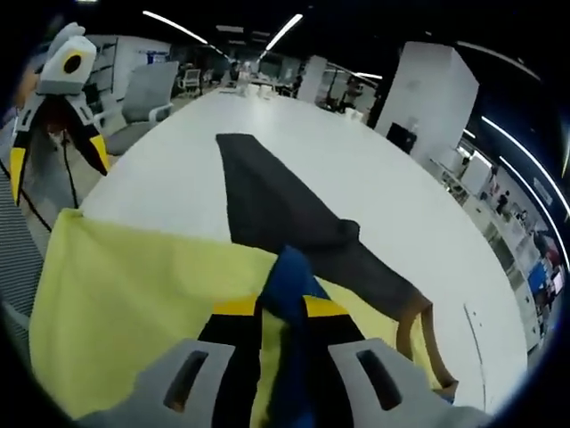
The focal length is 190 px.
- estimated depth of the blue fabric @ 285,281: 14.5 centimetres
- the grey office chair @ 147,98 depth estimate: 91.0 centimetres
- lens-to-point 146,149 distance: 27.3 centimetres
